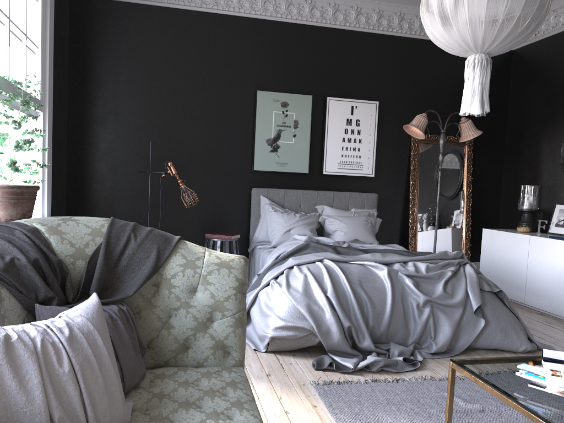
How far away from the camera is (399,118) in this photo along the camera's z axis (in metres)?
6.98

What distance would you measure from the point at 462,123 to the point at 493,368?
4.91 meters

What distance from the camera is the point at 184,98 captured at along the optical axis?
630cm

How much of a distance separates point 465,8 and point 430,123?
436cm

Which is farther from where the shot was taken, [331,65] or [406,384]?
[331,65]

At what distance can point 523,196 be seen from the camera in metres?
6.56

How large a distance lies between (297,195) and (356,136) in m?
1.19

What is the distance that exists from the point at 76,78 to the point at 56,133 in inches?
36.7

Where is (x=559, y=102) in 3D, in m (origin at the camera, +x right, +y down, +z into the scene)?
(3.62, -1.56, 6.38)

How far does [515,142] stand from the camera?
717 centimetres

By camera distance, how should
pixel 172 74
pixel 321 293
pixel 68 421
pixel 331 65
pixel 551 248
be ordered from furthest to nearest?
1. pixel 331 65
2. pixel 172 74
3. pixel 551 248
4. pixel 321 293
5. pixel 68 421

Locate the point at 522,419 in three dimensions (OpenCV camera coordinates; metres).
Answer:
(1.44, 1.19, 2.93)

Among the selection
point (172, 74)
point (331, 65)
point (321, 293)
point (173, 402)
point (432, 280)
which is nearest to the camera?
point (173, 402)

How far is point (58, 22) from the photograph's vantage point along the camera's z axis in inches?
212

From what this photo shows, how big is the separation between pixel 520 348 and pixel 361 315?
57.8 inches

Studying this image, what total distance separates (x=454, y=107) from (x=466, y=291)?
12.4ft

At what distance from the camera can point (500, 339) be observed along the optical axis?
4.16 m

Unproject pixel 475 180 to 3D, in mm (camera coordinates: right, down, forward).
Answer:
(2905, -605, 7328)

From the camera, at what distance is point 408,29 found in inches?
270

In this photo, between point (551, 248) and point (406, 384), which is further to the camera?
point (551, 248)

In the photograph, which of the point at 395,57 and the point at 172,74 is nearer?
the point at 172,74

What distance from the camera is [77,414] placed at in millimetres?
1516

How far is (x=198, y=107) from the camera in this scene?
6.35 metres
